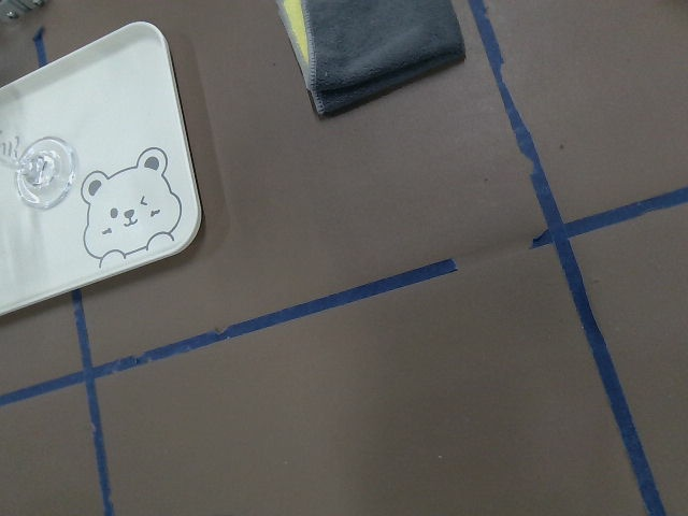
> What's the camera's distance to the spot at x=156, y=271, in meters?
Approx. 0.425 meters
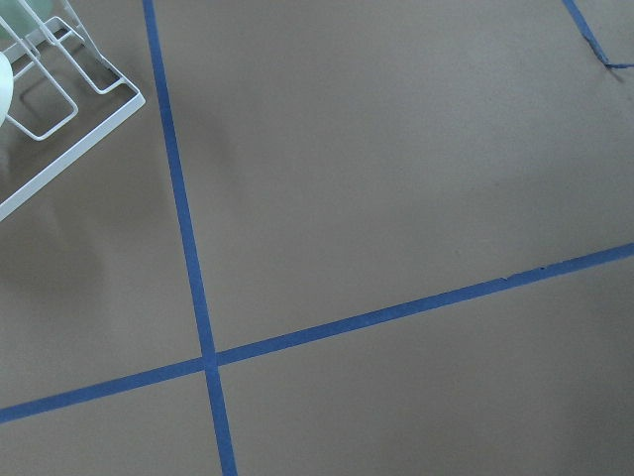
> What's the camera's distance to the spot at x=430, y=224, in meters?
Approx. 0.373 meters
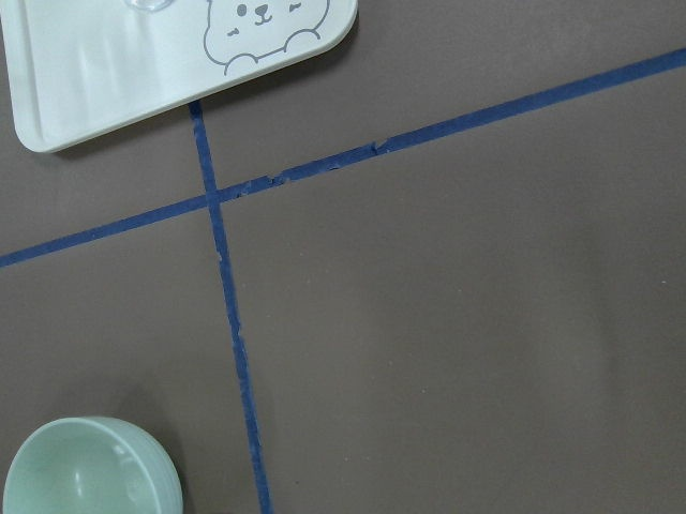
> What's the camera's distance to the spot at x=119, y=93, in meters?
Approx. 0.402 meters
